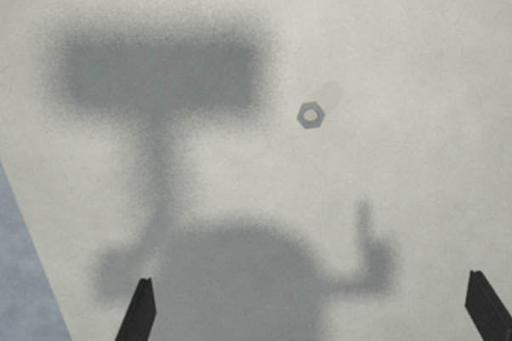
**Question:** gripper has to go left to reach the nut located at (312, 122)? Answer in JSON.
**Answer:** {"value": false}

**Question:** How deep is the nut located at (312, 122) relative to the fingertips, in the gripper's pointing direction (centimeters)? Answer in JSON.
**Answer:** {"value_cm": 22.2}

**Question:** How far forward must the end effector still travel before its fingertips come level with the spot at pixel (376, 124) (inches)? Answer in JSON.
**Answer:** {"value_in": 9.0}

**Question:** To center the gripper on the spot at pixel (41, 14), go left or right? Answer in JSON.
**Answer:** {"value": "left"}

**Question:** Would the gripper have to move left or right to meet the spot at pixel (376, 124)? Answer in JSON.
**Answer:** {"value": "right"}

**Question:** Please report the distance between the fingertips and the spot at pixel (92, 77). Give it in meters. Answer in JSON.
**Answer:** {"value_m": 0.276}

